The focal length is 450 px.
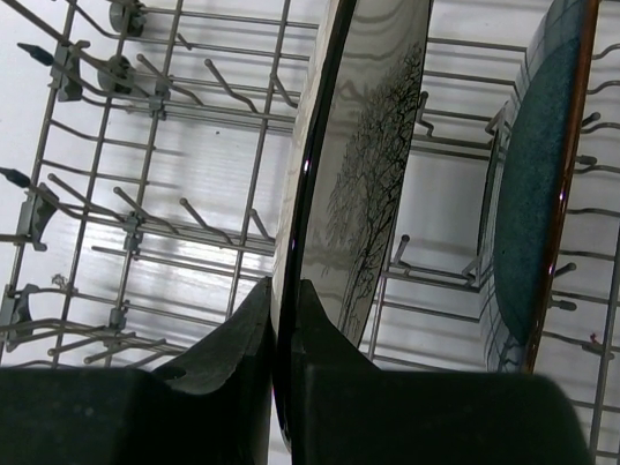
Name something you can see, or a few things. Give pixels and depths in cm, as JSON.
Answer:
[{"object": "branch drawing", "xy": [368, 151], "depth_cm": 15.4}, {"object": "dark teal plate", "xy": [542, 175], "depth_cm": 13.9}]

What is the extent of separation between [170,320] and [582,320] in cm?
31.0

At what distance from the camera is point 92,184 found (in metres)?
0.389

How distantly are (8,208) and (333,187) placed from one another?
39.5 cm

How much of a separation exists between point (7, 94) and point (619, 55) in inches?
20.19

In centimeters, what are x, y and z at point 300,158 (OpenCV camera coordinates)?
(-0.2, -1.7, 10.3)

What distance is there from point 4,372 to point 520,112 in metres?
0.181

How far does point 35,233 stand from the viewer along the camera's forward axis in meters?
0.319

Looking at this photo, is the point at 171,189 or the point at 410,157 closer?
the point at 410,157

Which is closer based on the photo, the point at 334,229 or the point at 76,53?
the point at 334,229

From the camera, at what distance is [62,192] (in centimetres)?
40.2

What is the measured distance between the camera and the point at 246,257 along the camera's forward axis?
0.359 m

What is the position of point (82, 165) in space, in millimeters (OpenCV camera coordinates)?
(-204, -60, 400)

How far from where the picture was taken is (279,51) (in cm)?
35.9

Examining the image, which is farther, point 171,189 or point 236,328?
point 171,189

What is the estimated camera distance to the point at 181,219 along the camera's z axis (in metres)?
0.380

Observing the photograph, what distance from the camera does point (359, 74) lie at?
13.1cm

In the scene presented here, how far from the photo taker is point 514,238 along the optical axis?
0.153m
